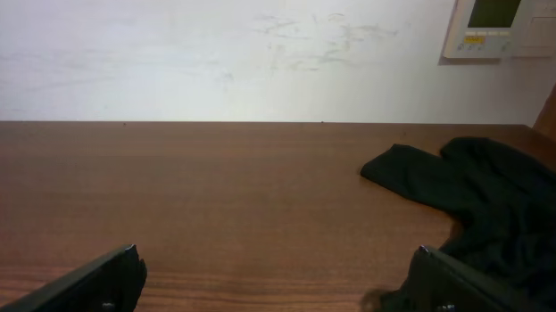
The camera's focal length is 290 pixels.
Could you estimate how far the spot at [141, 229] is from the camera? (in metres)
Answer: 0.342 m
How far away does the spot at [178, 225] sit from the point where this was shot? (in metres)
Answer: 0.350 m
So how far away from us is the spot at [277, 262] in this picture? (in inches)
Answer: 11.9 in
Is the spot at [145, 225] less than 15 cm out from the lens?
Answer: No
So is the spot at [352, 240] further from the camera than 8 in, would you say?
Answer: Yes
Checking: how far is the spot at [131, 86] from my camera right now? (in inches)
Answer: 23.1 in
